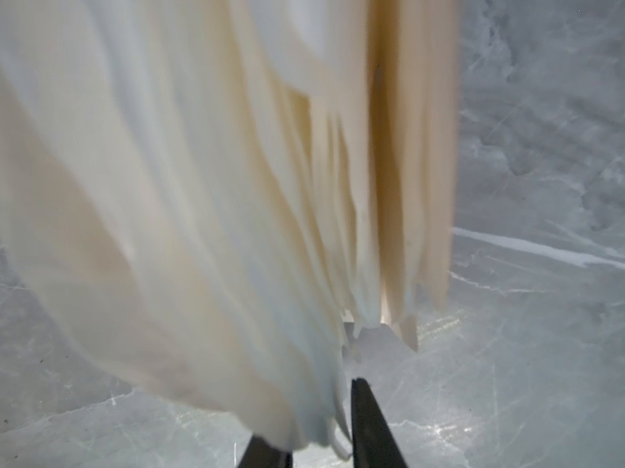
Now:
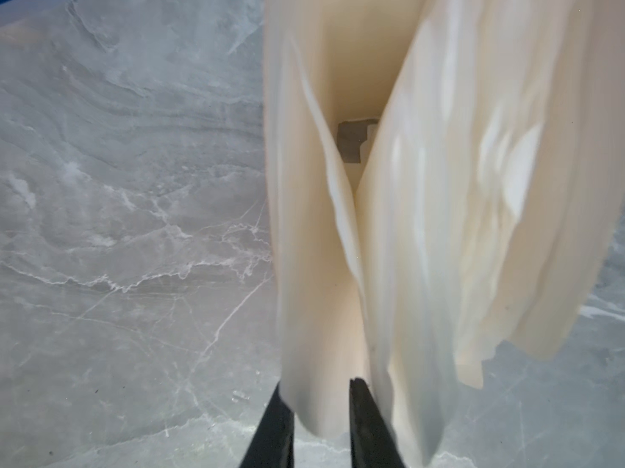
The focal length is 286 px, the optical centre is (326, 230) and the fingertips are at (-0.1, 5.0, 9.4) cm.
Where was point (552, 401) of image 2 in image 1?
[532, 364]
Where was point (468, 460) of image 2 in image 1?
[432, 429]
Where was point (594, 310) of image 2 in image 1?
[587, 258]
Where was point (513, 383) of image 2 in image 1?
[485, 345]
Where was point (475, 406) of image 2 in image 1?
[440, 371]
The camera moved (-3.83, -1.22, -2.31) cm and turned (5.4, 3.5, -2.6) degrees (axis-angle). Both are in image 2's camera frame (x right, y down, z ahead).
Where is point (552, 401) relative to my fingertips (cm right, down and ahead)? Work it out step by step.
Same point in image 1: (532, 364)
Lens distortion: small
Without the rotation = (532, 364) rotated by (-5.4, -3.5, 2.6) degrees = (509, 401)
Shift in x = 509 - 552 = -43 px
Pixels from centre = 509 - 326 = 183 px
Depth = (focal length · move right - pixels from centre · move ahead) / shift = (286 · (-3.83) - 183 · (-2.31)) / (-43) = (-1095.38 - (-422.73)) / (-43) = -672.65 / (-43) = 15.6 cm
Right of the camera ≈ 12.3 cm
Down from the camera ≈ 8.7 cm
From the fingertips = (right, down, depth) - fingertips = (12.3, 8.7, 15.6) - (-0.1, 5.0, 9.4) = (12.4, 3.7, 6.2) cm
If I closed now, would that point be between the fingertips? no
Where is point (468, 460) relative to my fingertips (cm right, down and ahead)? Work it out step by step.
Same point in image 1: (432, 429)
Lens distortion: small
Without the rotation = (432, 429) rotated by (-5.4, -3.5, 2.6) degrees = (409, 472)
Shift in x = 409 - 468 = -59 px
Pixels from centre = 409 - 326 = 83 px
Depth = (focal length · move right - pixels from centre · move ahead) / shift = (286 · (-3.83) - 83 · (-2.31)) / (-59) = (-1095.38 - (-191.73)) / (-59) = -903.65 / (-59) = 15.3 cm
Right of the camera ≈ 7.7 cm
Down from the camera ≈ 11.5 cm
From the fingertips = (right, down, depth) - fingertips = (7.7, 11.5, 15.3) - (-0.1, 5.0, 9.4) = (7.8, 6.5, 5.9) cm
If I closed now, would that point be between the fingertips? no
